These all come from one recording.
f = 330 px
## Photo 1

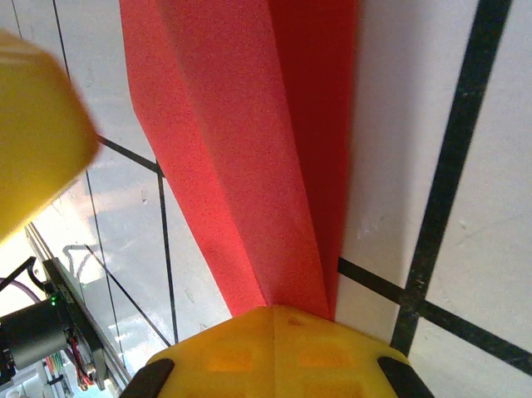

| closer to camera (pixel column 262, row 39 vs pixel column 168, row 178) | Pixel column 262, row 39. |
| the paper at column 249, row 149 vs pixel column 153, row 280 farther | Pixel column 153, row 280. |
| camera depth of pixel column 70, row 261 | 33.2 centimetres. |
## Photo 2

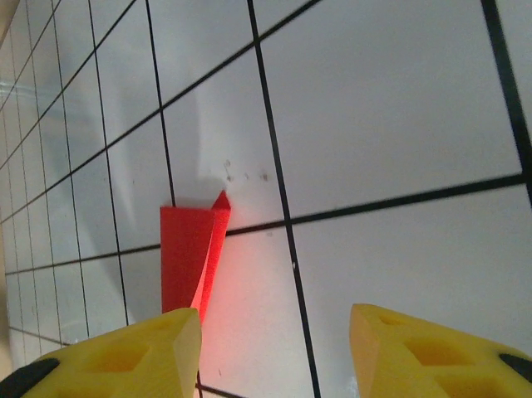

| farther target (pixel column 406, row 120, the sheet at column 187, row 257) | The sheet at column 187, row 257. |
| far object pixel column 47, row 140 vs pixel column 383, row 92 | Pixel column 47, row 140. |
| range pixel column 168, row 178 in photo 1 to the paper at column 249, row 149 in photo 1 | 5.0 centimetres. |
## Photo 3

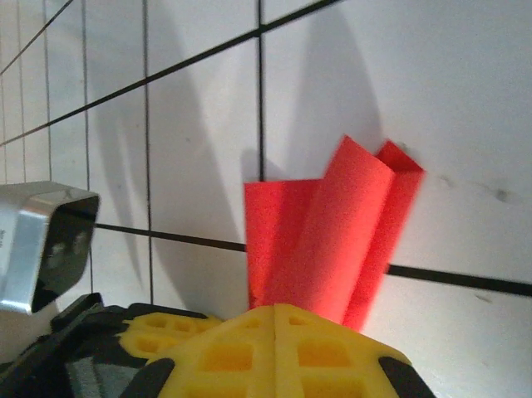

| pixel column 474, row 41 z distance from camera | 9.4 centimetres. |
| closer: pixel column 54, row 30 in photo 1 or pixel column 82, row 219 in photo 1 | Pixel column 54, row 30 in photo 1. |
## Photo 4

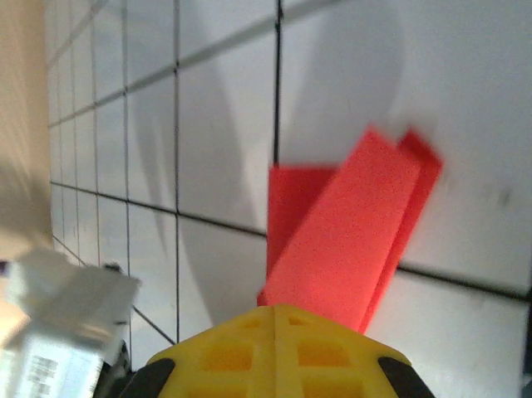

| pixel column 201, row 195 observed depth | 20.5 centimetres. |
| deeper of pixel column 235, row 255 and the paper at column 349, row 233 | Pixel column 235, row 255. |
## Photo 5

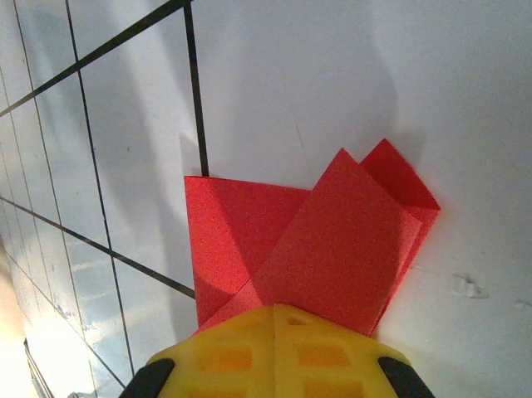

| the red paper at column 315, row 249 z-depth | 7.6 centimetres. |
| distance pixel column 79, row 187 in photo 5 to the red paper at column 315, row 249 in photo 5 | 17.9 centimetres. |
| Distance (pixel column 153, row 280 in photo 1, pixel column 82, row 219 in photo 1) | 11.8 centimetres. |
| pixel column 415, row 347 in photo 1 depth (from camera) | 6.4 centimetres. |
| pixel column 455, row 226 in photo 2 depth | 11.8 centimetres. |
